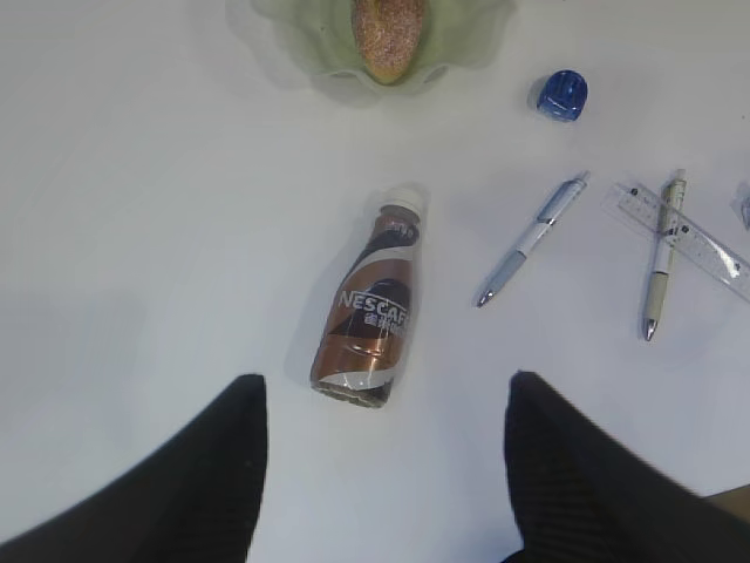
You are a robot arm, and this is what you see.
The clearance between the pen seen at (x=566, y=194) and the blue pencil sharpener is 2 in.
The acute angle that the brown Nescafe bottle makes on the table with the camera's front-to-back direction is 14°.
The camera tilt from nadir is 14°.
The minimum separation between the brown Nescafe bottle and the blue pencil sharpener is 5 in.
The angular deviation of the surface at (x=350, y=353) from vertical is 81°.
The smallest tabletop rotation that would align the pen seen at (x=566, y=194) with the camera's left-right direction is 50°.
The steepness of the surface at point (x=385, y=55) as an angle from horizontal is 45°.
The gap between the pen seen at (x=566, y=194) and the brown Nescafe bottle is 2 in.
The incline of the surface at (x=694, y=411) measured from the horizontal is 0°.
